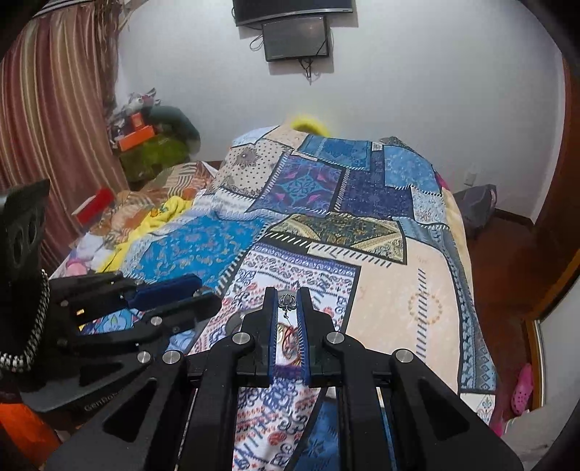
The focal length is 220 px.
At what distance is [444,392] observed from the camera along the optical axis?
1.66 inches

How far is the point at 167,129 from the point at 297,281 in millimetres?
1693

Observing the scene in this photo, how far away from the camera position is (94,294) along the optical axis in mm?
108

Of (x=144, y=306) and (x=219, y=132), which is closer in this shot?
(x=144, y=306)

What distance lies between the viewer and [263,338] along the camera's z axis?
0.264 feet

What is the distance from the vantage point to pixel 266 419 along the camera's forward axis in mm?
165

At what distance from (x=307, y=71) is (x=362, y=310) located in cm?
142.5

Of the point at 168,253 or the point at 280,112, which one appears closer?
the point at 168,253

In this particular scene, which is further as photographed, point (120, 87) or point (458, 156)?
point (120, 87)

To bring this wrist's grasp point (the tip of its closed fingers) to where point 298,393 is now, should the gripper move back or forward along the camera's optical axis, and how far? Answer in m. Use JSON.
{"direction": "forward", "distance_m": 0.060}

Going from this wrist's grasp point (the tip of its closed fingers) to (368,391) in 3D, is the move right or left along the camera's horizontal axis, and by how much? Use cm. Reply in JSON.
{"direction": "right", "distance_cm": 2.4}

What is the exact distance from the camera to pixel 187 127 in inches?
59.08

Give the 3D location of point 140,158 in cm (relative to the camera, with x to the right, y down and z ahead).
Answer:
(-107.4, -61.5, 136.5)

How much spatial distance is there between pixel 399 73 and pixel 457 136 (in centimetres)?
56.2

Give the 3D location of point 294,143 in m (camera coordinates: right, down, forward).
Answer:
(0.044, -0.346, 0.755)

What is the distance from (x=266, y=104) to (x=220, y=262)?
1376 millimetres

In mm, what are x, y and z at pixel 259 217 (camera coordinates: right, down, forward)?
(-50, -46, 476)

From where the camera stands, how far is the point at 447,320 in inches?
9.11

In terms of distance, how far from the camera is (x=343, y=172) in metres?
0.66

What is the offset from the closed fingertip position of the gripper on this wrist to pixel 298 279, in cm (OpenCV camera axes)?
(2.2, 2.0, 18.6)

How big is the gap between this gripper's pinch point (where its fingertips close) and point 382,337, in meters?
0.18

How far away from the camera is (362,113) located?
47.03 inches

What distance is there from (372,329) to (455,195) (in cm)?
142.5

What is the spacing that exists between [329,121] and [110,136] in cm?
175.4

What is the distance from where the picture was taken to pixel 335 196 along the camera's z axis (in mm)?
567

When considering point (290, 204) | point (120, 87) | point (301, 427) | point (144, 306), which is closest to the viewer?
point (144, 306)

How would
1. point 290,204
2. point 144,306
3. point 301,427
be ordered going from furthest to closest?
point 290,204 > point 301,427 > point 144,306
